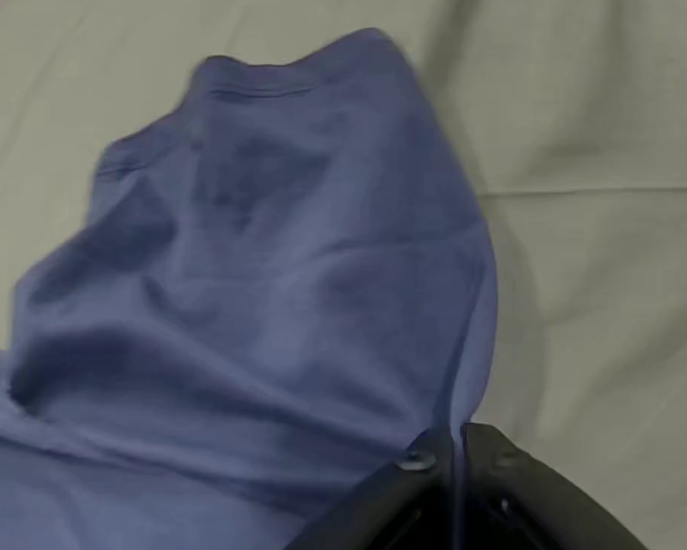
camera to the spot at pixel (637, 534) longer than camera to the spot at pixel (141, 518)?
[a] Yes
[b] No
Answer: [b] No
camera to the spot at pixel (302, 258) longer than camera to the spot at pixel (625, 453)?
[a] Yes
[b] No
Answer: [a] Yes
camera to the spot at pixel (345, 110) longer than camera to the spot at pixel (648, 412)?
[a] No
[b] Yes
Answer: [b] Yes
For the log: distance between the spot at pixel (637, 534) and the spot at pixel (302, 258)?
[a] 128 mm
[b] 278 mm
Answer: [a] 128 mm
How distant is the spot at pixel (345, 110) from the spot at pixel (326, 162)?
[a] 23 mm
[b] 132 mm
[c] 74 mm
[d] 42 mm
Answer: [a] 23 mm
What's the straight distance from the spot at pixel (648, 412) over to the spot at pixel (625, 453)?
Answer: 14 mm
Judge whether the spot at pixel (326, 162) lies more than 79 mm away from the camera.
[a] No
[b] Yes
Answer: [b] Yes
